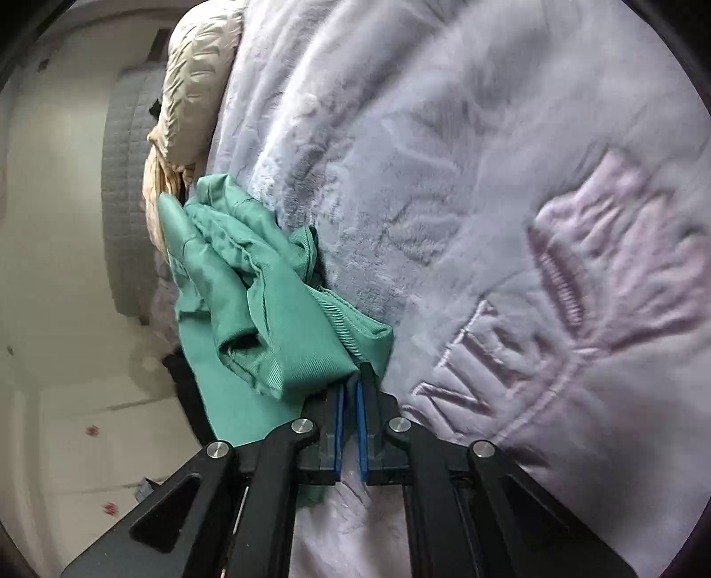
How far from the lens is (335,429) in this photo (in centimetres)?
8.2

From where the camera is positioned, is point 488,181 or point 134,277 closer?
point 488,181

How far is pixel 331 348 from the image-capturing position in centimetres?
10.8

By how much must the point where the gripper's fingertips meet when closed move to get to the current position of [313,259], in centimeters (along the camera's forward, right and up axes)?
(1.2, -2.0, 5.8)

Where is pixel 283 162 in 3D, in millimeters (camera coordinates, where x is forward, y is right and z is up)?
(150, -40, 86)

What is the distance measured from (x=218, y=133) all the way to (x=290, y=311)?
0.36m

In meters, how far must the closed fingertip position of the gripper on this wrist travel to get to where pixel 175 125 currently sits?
0.46

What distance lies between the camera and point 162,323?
1396 mm

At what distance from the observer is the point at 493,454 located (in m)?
0.06

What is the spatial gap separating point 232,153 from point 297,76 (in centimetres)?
13.7

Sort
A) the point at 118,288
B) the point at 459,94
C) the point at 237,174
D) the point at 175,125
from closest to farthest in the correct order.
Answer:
the point at 459,94, the point at 237,174, the point at 175,125, the point at 118,288

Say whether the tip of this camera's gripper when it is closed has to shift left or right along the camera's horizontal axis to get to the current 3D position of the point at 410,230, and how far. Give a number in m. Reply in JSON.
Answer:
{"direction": "right", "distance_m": 0.021}

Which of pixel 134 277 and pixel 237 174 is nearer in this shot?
pixel 237 174

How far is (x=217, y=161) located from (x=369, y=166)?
0.874 feet

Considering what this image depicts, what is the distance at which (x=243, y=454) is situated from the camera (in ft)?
0.23

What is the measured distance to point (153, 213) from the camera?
24.25 inches

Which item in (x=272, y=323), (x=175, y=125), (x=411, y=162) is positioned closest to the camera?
(x=411, y=162)

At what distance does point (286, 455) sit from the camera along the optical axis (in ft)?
0.21

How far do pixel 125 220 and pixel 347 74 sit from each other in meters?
1.71

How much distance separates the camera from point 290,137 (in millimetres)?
139

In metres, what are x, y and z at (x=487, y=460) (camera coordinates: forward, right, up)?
(0.059, 0.038, -0.044)

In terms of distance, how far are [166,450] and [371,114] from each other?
2.45 meters

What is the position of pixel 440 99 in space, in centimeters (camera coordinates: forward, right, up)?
(6.9, 3.1, 6.8)

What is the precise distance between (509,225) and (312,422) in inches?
3.28

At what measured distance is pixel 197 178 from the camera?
0.48 meters

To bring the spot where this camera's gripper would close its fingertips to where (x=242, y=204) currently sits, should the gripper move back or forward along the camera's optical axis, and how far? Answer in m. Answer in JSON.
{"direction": "forward", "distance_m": 0.048}
